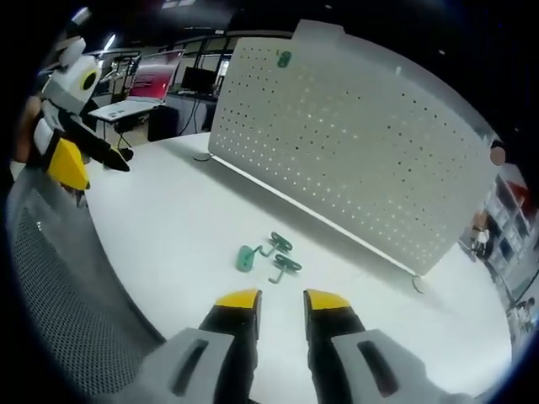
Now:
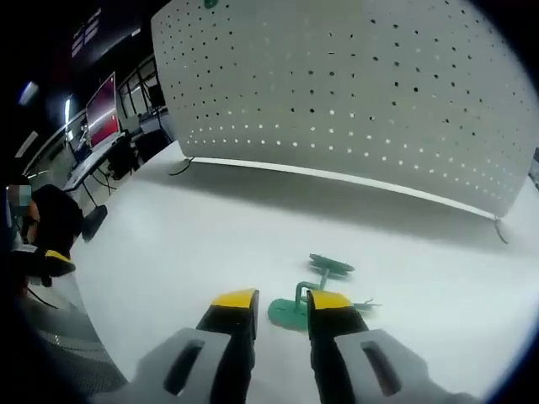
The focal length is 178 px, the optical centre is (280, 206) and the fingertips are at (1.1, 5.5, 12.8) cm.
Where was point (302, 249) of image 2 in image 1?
[274, 247]
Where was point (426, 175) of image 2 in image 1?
[368, 230]
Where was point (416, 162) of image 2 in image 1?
[363, 219]
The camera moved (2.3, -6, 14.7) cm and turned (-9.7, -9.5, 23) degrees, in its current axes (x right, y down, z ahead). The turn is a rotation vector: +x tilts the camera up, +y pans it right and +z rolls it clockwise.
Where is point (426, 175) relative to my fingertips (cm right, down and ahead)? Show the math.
Same point in image 1: (368, 230)
Lens distortion: too large to triangulate
Depth ≈ 18.7 cm
Right of the camera ≈ 20.8 cm
Down from the camera ≈ -4.4 cm
From the fingertips = (right, down, depth) - fingertips = (20.8, -4.4, 18.7) - (1.1, 5.5, 12.8) = (19.7, -9.9, 5.9) cm
Between the fingers? no
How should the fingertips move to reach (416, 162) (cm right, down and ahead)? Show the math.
Same point in image 1: (363, 219)
Lens distortion: too large to triangulate
Depth ≈ 18.4 cm
Right of the camera ≈ 18.5 cm
Down from the camera ≈ -6.0 cm
From the fingertips = (right, down, depth) - fingertips = (18.5, -6.0, 18.4) - (1.1, 5.5, 12.8) = (17.4, -11.5, 5.6) cm
Between the fingers? no
